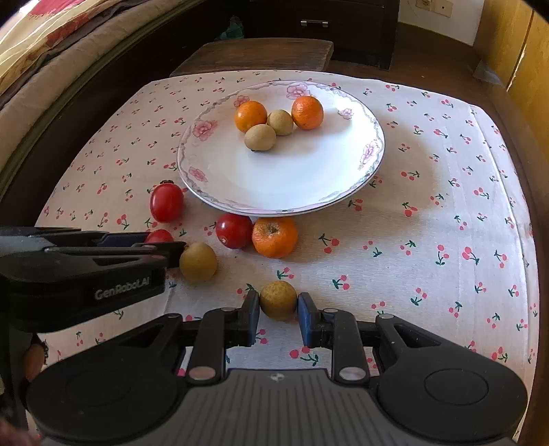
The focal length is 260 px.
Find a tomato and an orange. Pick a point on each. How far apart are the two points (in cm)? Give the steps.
Tomato: at (233, 230), depth ≈ 18.3 cm
Orange: at (273, 236), depth ≈ 17.7 cm
Gap across the image ≈ 2.9 cm
Depth gap = 18.3 − 17.7 = 0.6 cm
Total distance = √(gap across the image² + depth gap²) = √(2.9² + 0.6²) = 3.0 cm
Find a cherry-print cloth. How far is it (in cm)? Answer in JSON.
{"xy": [431, 245], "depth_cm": 17.9}
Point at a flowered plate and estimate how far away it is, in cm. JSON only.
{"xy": [311, 169], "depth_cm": 21.9}
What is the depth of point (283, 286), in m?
0.143
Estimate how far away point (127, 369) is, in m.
0.052
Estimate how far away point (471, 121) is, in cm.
23.8
